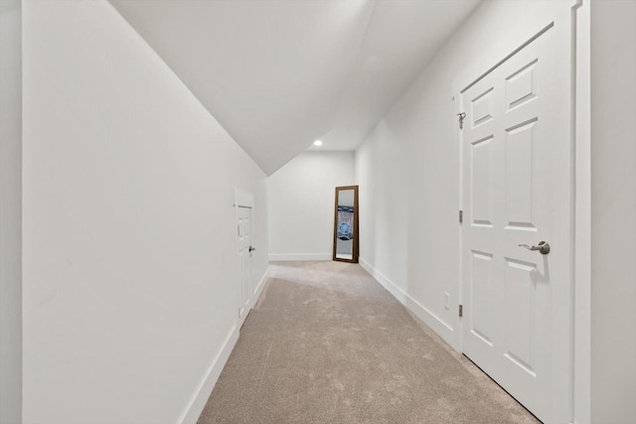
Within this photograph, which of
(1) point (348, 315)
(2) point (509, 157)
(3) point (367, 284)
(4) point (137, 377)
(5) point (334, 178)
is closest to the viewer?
(4) point (137, 377)

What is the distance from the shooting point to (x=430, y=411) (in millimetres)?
1528

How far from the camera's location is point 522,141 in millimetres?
1617

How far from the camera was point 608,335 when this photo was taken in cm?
118

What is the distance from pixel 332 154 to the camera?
6.86 metres

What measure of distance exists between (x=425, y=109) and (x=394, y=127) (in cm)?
99

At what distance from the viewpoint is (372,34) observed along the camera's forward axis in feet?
7.59

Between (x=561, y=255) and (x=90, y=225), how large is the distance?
1.75 meters

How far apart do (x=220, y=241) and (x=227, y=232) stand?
182mm

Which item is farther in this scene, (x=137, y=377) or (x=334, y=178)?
(x=334, y=178)

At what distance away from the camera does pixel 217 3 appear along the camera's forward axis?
973mm

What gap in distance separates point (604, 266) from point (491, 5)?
162 centimetres

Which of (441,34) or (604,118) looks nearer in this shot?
(604,118)

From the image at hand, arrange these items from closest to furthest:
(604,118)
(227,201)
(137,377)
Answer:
(137,377) < (604,118) < (227,201)

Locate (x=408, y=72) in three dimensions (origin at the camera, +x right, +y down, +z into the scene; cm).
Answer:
(88, -135, 298)

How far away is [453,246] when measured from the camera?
7.50 ft

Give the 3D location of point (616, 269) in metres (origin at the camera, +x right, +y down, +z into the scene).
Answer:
(1.12, 0.22, 1.15)

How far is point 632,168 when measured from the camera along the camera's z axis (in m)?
1.11

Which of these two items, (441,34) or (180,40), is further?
(441,34)

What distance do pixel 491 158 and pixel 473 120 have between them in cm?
34

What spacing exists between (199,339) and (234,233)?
3.12 feet

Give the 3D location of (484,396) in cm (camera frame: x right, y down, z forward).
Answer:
(89, 99, 165)

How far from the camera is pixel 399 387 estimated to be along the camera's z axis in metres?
1.74
